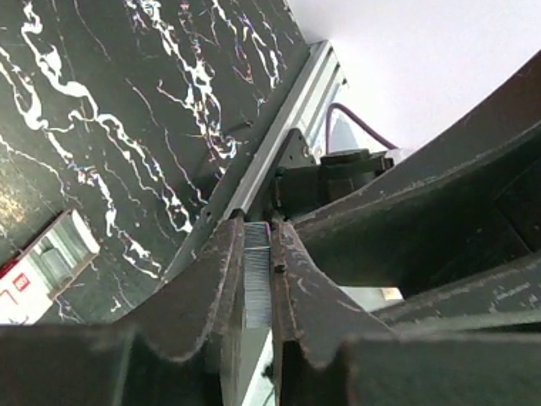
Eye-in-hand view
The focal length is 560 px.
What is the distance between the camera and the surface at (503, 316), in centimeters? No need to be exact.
about 14 cm
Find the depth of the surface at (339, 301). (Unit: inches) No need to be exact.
about 4 in
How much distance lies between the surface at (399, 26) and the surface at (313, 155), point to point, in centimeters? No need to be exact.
about 24 cm
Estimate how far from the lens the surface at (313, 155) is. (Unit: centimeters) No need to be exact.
about 75 cm
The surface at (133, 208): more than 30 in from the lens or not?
no
